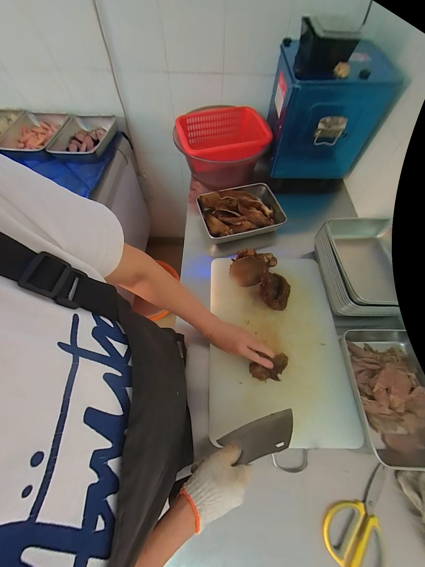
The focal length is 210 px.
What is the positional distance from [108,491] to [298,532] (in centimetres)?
48.3

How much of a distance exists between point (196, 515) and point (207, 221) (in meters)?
0.65

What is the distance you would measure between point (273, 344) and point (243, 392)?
0.13m

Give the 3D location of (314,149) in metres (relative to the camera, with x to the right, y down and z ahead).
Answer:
(0.327, -0.428, 0.667)

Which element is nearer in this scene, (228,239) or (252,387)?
(252,387)

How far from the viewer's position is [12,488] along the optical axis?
0.329 feet

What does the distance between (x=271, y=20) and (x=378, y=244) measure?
74.1 cm

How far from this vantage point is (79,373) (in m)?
0.14

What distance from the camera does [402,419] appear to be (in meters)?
0.44

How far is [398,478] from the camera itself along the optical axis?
16.08 inches

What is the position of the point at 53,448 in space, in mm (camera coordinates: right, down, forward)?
(-88, 91, 116)

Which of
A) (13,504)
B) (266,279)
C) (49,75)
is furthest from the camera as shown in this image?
(49,75)

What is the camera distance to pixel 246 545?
0.38 meters

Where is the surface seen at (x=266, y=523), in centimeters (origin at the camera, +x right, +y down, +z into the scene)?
(10.3, 45.7, 39.8)

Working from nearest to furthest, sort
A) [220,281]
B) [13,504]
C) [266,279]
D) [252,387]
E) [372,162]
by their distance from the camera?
[13,504]
[252,387]
[266,279]
[220,281]
[372,162]

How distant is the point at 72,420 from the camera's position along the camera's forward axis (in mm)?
127

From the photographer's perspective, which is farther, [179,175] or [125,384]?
[179,175]

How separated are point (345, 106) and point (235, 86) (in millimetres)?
474

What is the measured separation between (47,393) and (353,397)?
0.56 m

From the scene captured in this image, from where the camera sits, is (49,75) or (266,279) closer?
(266,279)

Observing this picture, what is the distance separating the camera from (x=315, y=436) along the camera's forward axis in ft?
1.39

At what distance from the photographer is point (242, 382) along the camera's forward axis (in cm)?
47.1

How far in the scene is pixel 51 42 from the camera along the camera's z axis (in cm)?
76.4
